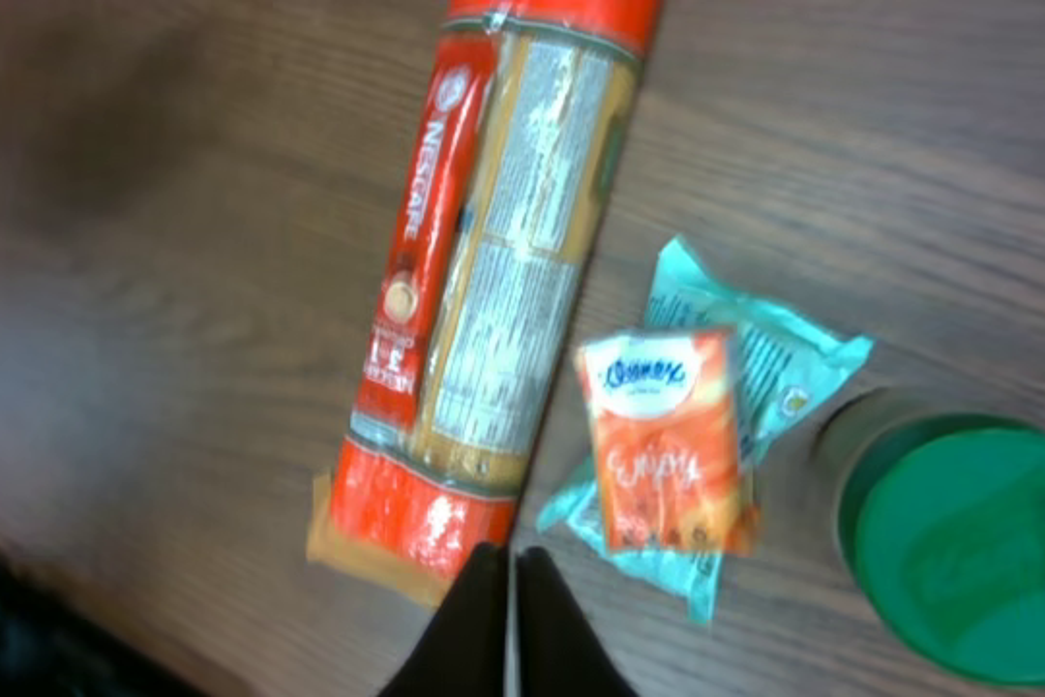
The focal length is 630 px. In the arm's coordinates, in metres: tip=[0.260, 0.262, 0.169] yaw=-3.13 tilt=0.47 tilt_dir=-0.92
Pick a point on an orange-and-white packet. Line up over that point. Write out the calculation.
Orange-and-white packet: at (656, 376)
Spot straight below the gripper: (620, 433)
Gap right in the image: about 0.011 m
Gap up in the image: about 0.020 m
Image right, in the arm's axes = (cos(yaw), sin(yaw)) = (cos(-3.13), sin(-3.13)) = (-1.000, -0.012)
Image up, in the arm's axes = (-sin(yaw), cos(yaw)) = (0.012, -1.000)
Move = gap right * image right + gap up * image up = 0.011 * (-1.000, -0.012) + 0.020 * (0.012, -1.000) = (-0.011, -0.020) m
New position = tip + move = (0.260, 0.262) + (-0.011, -0.020) = (0.249, 0.242) m
Length of the move = sqrt((-0.011)^2 + (-0.020)^2) = 0.023 m
Lined up before the move (within 0.02 m)? 0.023 >= 0.02, so no
